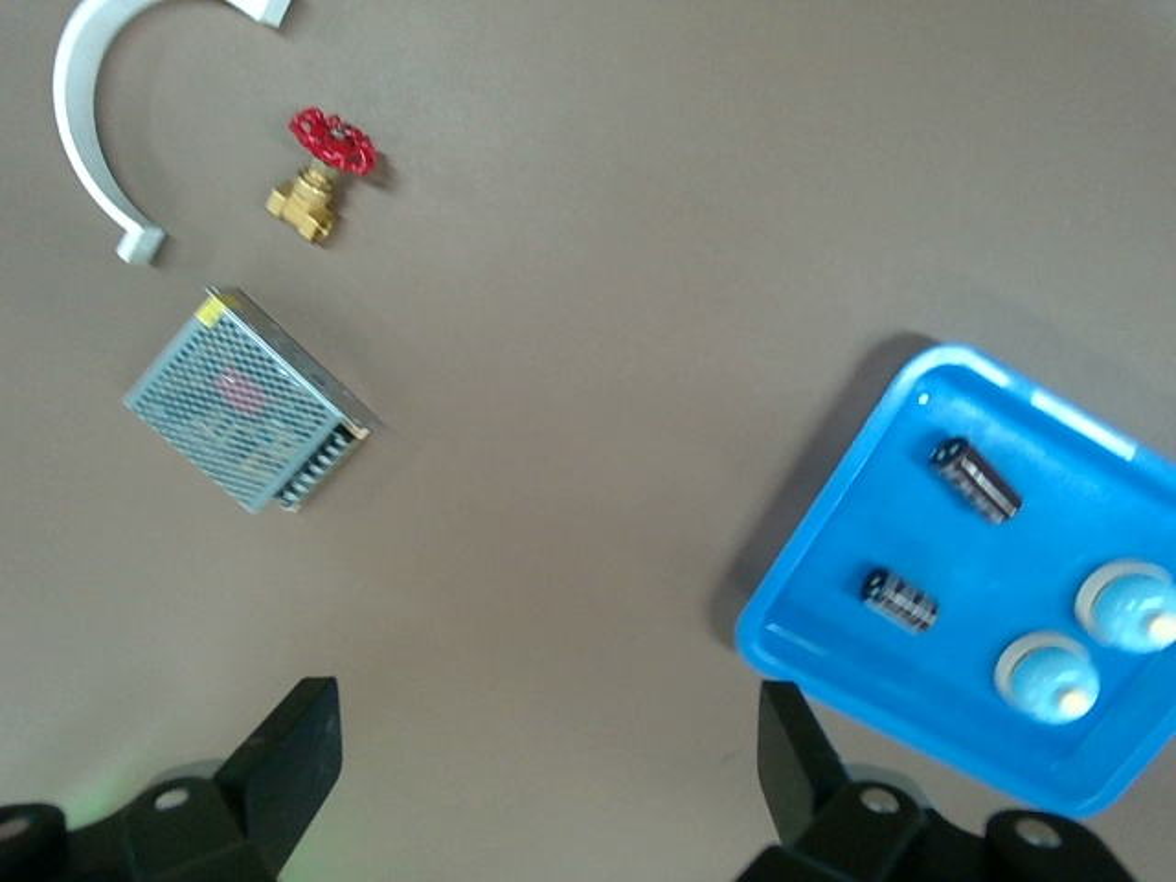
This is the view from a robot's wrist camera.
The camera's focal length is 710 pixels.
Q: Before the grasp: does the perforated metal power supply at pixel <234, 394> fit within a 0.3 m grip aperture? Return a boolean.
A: True
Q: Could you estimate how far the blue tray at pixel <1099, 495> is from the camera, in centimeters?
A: It's about 50.9 cm away.
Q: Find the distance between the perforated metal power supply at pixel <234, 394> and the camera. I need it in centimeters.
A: Maybe 46.6 cm.
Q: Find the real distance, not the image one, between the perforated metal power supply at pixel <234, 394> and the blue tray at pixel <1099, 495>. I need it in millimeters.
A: Roughly 607 mm.
